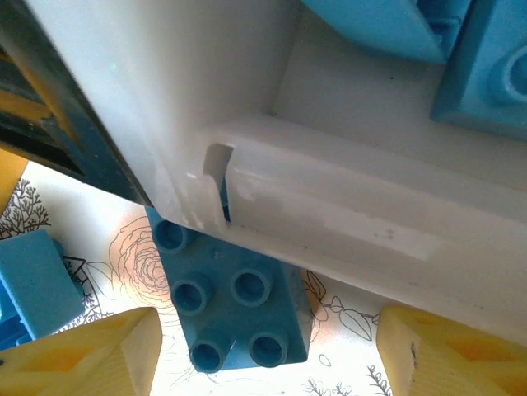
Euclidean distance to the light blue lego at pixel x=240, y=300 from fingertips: 2.3 cm
